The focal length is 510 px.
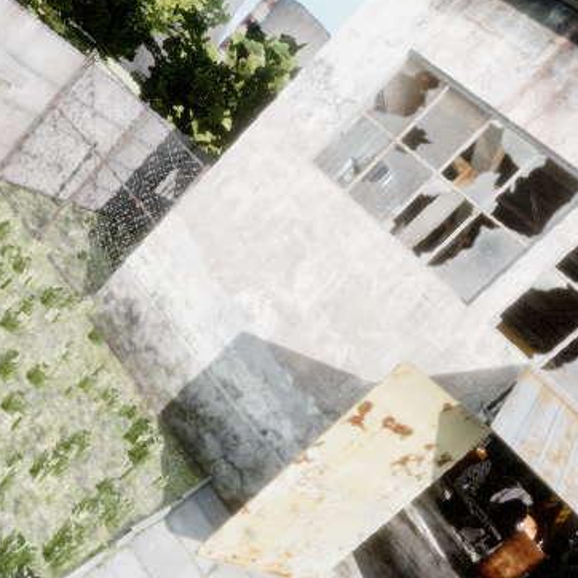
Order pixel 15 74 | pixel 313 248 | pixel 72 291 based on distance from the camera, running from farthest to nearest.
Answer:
1. pixel 72 291
2. pixel 313 248
3. pixel 15 74

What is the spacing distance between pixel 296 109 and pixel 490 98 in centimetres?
327

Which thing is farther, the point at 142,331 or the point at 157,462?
the point at 142,331

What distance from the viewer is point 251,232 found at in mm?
9536

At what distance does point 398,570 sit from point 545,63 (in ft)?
35.3

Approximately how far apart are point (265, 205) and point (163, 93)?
9.75m

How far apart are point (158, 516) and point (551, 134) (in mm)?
8311

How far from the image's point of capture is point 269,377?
9.29m

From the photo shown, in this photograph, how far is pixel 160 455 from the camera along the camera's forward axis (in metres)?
8.45

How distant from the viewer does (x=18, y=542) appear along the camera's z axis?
505 centimetres

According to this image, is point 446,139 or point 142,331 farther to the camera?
point 446,139

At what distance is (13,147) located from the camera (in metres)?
11.3

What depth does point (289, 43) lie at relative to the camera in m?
24.8

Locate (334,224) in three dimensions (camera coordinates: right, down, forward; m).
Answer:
(0.75, -1.18, 9.17)

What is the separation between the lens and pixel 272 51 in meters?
24.7

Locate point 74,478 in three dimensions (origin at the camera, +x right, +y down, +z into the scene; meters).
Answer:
(-2.94, 2.55, 6.84)

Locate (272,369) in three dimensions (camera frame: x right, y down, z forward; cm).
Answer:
(-36, 140, 929)

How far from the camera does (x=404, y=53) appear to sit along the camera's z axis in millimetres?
9045

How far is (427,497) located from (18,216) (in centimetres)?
1664

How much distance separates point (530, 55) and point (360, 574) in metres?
9.90

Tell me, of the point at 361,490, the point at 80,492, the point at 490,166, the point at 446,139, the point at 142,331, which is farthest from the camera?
the point at 446,139

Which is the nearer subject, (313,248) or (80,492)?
(80,492)

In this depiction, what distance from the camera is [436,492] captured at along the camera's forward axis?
21301mm
